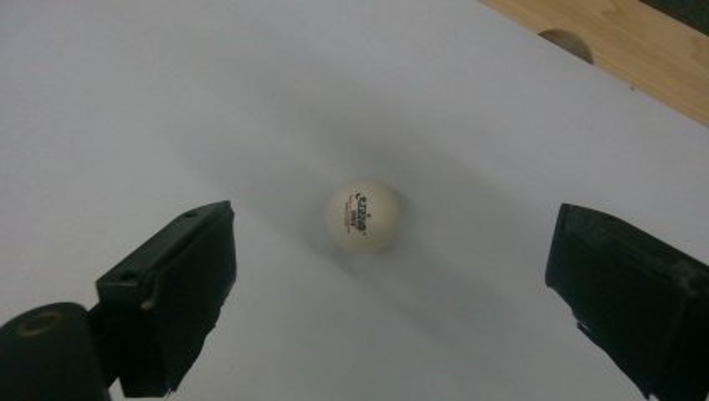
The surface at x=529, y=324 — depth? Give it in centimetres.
20.8 cm

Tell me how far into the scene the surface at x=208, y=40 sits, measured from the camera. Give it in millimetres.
244 mm

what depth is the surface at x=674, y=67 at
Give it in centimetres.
28.1 cm

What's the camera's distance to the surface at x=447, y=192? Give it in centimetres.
22.6 cm

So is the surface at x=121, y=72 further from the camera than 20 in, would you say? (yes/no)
no

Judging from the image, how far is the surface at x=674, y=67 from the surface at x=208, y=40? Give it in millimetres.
350 mm

